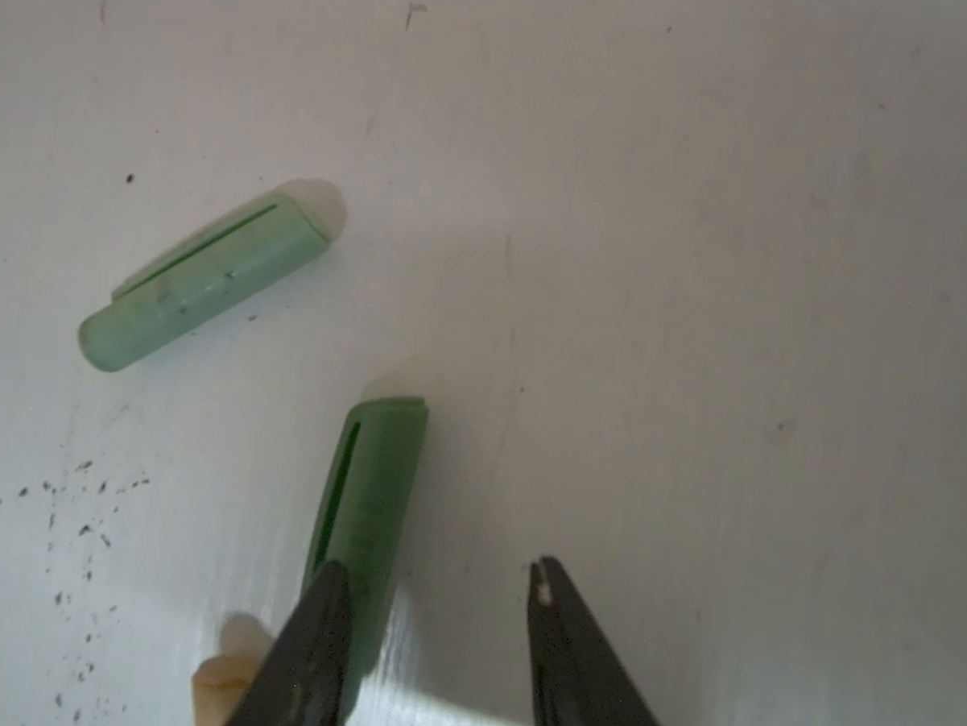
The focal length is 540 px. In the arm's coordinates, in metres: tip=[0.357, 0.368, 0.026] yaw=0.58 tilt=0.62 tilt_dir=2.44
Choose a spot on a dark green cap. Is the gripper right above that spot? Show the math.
Dark green cap: pixel (373, 481)
Going straight down, the gripper lands at: (449, 561)
Gap right in the picture ≈ -0.011 m
Gap up in the picture ≈ 0.018 m
Picture right, in the arm's axes = (cos(yaw), sin(yaw)) = (cos(0.58), sin(0.58)) = (0.836, 0.548)
Picture up, in the arm's axes = (-sin(yaw), cos(yaw)) = (-0.548, 0.836)
Move = gap right × picture right + gap up × picture up = -0.011 × (0.836, 0.548) + 0.018 × (-0.548, 0.836) = (-0.019, 0.009) m
New position = tip + move = (0.357, 0.368) + (-0.019, 0.009) = (0.338, 0.377) m
Length of the move = √((-0.019)² + 0.009²) = 0.021 m
Lined up (within 0.02 m)? 0.021 ≥ 0.02, so no
